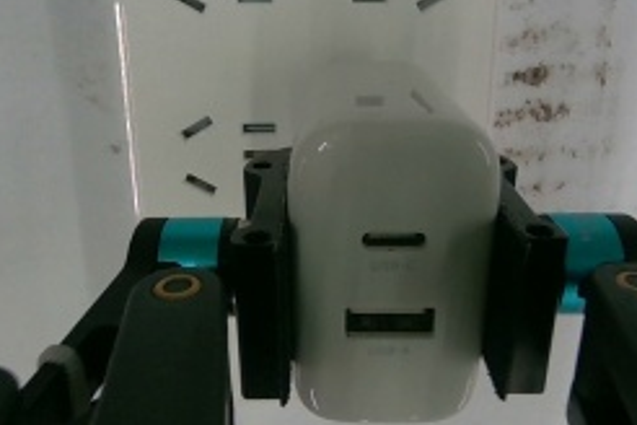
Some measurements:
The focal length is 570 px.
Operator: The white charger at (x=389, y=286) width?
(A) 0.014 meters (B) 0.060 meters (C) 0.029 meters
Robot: C
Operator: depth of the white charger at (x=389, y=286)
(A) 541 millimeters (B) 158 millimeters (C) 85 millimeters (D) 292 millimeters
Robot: C
